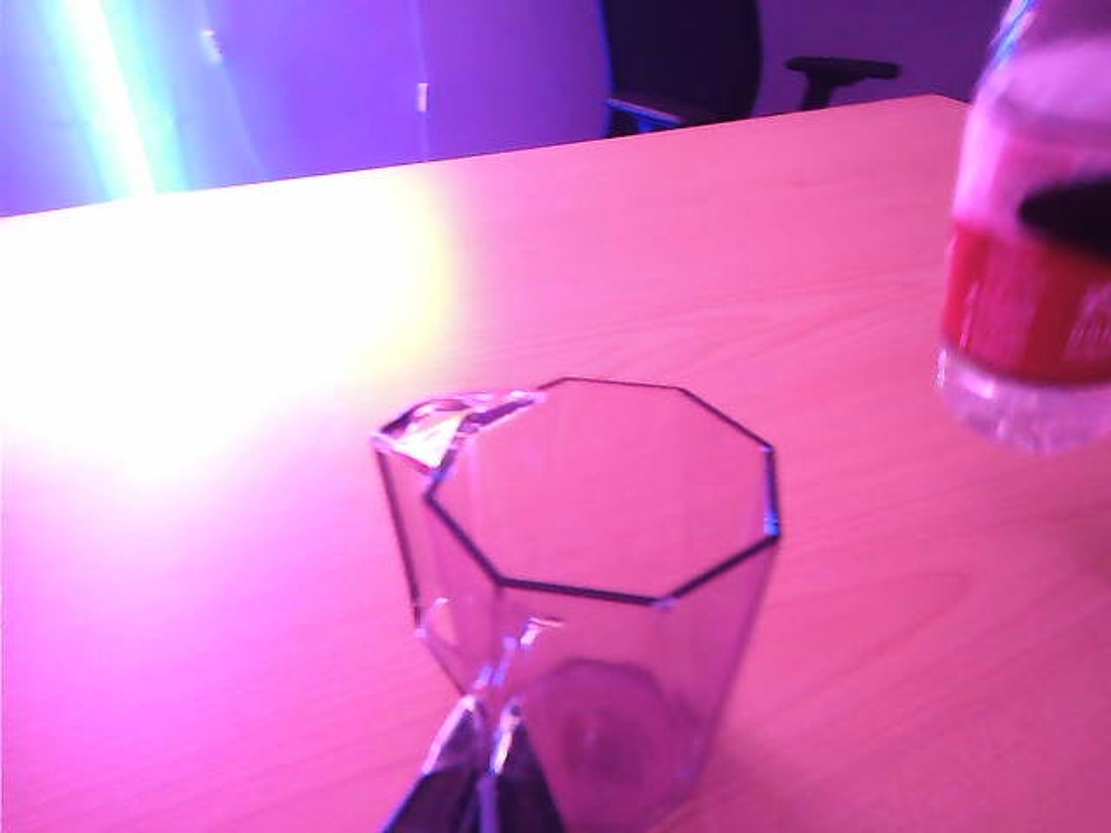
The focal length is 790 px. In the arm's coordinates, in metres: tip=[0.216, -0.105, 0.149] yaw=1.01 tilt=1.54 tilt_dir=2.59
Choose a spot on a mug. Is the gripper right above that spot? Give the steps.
Mug: at (599, 556)
Going straight down, the gripper lands: below the image
Error right in the image ~ 0.014 m
Error up in the image ~ 0.121 m
Image right, in the arm's axes = (cos(yaw), sin(yaw)) = (cos(1.01), sin(1.01)) = (0.532, 0.847)
Image up, in the arm's axes = (-sin(yaw), cos(yaw)) = (-0.847, 0.532)
Move = error right * image right + error up * image up = 0.014 * (0.532, 0.847) + 0.121 * (-0.847, 0.532) = (-0.095, 0.076) m
New position = tip + move = (0.216, -0.105) + (-0.095, 0.076) = (0.121, -0.029) m
Distance to move = sqrt((-0.095)**2 + 0.076**2) = 0.122 m
Lined up (within 0.02 m)? 0.122 >= 0.02, so no
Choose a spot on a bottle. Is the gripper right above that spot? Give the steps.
Bottle: at (1040, 295)
Going straight down, the gripper lands: below the image
Error right in the image ~ 0.152 m
Error up in the image ~ 0.171 m
Image right, in the arm's axes = (cos(yaw), sin(yaw)) = (cos(1.01), sin(1.01)) = (0.532, 0.847)
Image up, in the arm's axes = (-sin(yaw), cos(yaw)) = (-0.847, 0.532)
Move = error right * image right + error up * image up = 0.152 * (0.532, 0.847) + 0.171 * (-0.847, 0.532) = (-0.064, 0.220) m
New position = tip + move = (0.216, -0.105) + (-0.064, 0.220) = (0.152, 0.115) m
Distance to move = sqrt((-0.064)**2 + 0.220**2) = 0.229 m
Lined up (within 0.02 m)? 0.229 >= 0.02, so no
